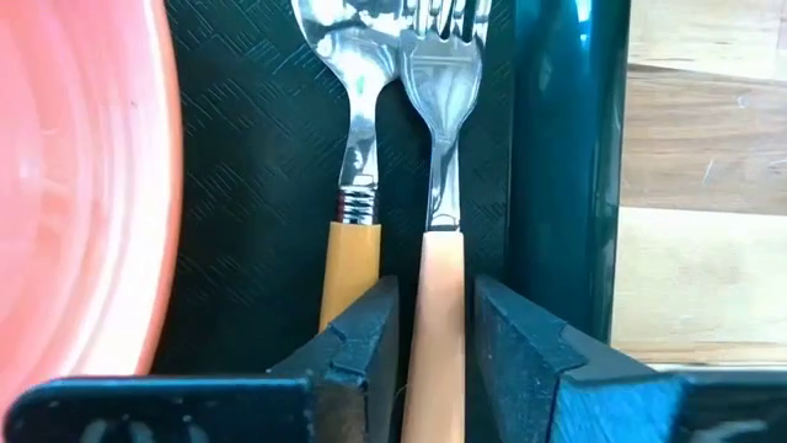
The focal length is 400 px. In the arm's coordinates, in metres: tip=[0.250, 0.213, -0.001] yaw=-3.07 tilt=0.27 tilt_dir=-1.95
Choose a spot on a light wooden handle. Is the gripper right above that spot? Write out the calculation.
Light wooden handle: pixel (439, 283)
Where the gripper would land: (439, 289)
Error right in the picture: about -0.002 m
Error up in the picture: about 0.004 m
Picture right, in the arm's axes = (cos(yaw), sin(yaw)) = (cos(-3.07), sin(-3.07)) = (-0.997, -0.072)
Picture up, in the arm's axes = (-sin(yaw), cos(yaw)) = (0.072, -0.997)
Move = error right * picture right + error up * picture up = -0.002 * (-0.997, -0.072) + 0.004 * (0.072, -0.997) = (0.002, -0.004) m
Target = tip + move = (0.250, 0.213) + (0.002, -0.004) = (0.252, 0.209) m
Distance to move = sqrt(0.002^2 + (-0.004)^2) = 0.004 m
Lined up (within 0.02 m)? 0.004 < 0.02, so yes
